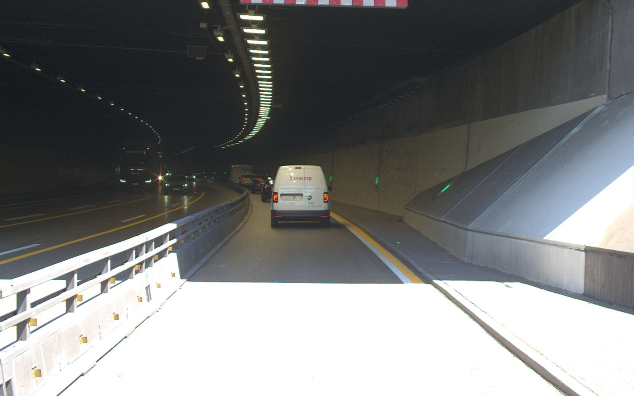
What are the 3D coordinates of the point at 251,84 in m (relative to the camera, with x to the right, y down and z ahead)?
(-2.40, -4.08, 42.60)

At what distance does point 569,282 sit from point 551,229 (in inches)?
49.3

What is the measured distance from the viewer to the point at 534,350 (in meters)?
9.85

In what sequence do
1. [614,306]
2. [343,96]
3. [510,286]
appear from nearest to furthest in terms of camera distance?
1. [614,306]
2. [510,286]
3. [343,96]

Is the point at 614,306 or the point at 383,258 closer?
the point at 614,306

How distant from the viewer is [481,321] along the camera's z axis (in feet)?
40.0

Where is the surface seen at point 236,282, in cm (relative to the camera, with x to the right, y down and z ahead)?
(-111, 125, 1602)

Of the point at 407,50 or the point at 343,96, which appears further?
the point at 343,96

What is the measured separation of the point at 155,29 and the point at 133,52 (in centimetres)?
697

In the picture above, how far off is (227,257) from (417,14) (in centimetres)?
716

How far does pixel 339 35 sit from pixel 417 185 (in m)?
14.3

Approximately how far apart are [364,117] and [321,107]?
131 inches

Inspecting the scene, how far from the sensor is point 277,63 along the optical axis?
34.3 m

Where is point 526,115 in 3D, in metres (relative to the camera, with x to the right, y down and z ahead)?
(4.82, -1.79, 25.81)

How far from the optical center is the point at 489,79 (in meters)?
30.2

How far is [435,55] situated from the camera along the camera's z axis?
3074 cm

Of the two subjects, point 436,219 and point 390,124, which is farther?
point 390,124

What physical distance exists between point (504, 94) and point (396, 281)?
12859 millimetres

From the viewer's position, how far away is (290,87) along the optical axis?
150 feet

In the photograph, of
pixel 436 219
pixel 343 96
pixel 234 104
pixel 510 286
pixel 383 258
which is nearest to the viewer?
pixel 510 286

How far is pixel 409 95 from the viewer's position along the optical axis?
142ft

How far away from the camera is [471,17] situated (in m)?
24.0

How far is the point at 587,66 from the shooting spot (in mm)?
21362
